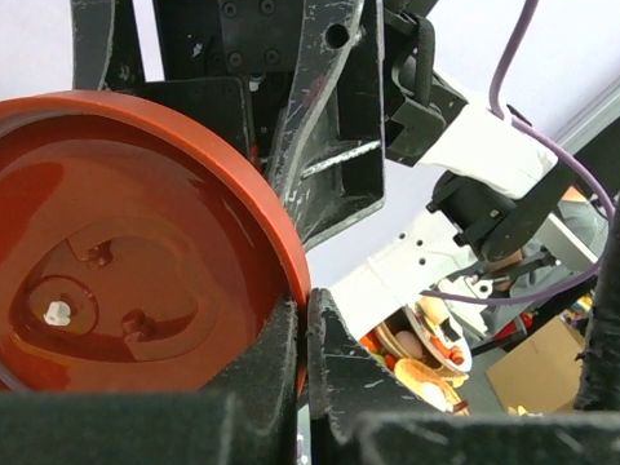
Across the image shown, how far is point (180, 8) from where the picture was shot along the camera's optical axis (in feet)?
0.750

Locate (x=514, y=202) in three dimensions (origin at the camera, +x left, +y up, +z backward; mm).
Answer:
(-190, 28, -518)

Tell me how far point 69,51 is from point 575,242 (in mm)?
939

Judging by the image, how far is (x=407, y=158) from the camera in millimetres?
347

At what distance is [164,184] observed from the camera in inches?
5.74

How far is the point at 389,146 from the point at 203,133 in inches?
8.17

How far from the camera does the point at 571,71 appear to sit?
812mm

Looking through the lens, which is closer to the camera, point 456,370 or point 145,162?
point 145,162

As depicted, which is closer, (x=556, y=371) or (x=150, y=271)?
(x=150, y=271)

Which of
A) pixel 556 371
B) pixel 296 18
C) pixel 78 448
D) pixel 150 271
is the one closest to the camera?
pixel 78 448

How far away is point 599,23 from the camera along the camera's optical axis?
77.8 cm

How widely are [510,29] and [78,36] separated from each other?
2.305 ft

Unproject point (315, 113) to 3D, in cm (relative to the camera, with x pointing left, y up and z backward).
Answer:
(-0.2, 3.7, -17.1)

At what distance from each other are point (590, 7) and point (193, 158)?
80.4cm

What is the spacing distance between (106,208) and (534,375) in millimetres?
3802

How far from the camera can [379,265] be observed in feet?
1.880

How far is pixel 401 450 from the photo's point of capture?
3.4 centimetres

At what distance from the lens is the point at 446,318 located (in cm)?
104.3

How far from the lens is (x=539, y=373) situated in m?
3.523

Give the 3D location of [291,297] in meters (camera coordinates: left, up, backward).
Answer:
(0.005, -0.017, -0.147)

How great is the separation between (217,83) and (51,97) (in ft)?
0.313

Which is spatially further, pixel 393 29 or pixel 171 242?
pixel 393 29

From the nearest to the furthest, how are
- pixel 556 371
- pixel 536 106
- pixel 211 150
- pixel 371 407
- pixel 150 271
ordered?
pixel 371 407, pixel 211 150, pixel 150 271, pixel 536 106, pixel 556 371
